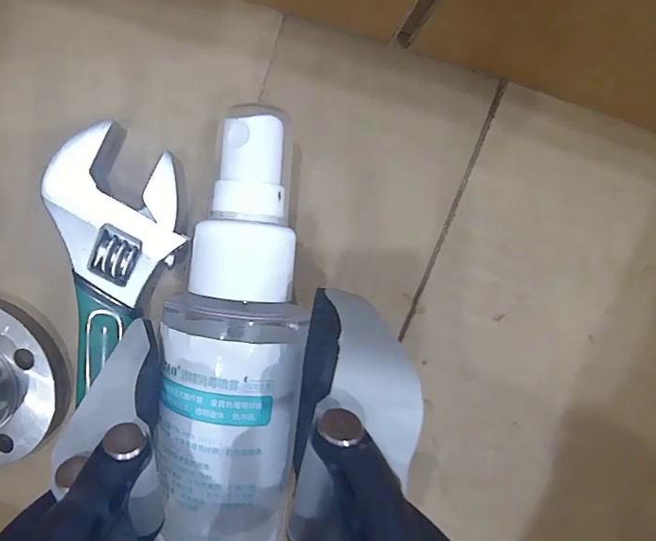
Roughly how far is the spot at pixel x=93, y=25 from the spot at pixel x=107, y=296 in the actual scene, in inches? Best guess: 3.0 inches.
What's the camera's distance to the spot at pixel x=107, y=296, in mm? About 122 millimeters from the camera.
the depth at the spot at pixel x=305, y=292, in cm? Depth: 13.6 centimeters.
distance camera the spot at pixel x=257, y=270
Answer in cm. Estimated at 11.1 centimeters.
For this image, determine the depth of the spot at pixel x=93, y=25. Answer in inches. 4.8 inches from the camera.
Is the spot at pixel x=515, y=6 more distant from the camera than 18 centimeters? No.
